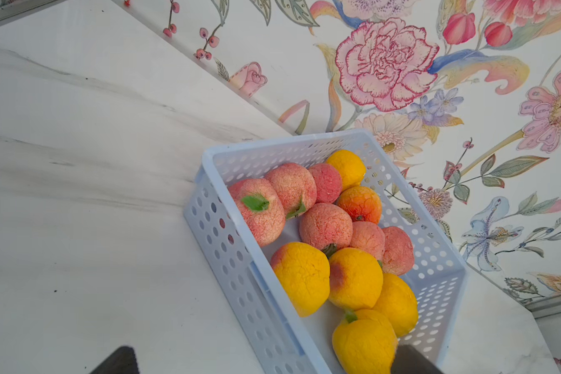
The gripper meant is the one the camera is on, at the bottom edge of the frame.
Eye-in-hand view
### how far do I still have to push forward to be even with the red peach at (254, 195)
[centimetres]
~16.8 cm.

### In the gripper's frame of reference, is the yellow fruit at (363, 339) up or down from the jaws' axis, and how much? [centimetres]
Down: 13.1 cm.

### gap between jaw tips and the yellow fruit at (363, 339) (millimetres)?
~195 mm.

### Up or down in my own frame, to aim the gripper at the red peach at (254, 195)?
Down.

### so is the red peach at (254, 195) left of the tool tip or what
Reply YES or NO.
YES.

